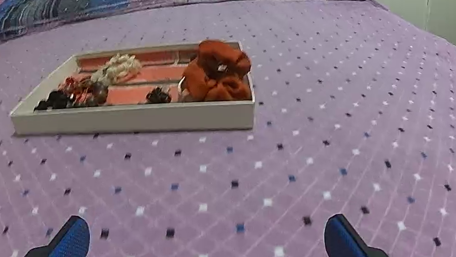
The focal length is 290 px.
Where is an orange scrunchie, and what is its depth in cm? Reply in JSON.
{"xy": [215, 73], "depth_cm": 32.9}
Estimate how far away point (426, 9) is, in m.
1.065
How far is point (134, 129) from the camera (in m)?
0.329
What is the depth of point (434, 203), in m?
0.190
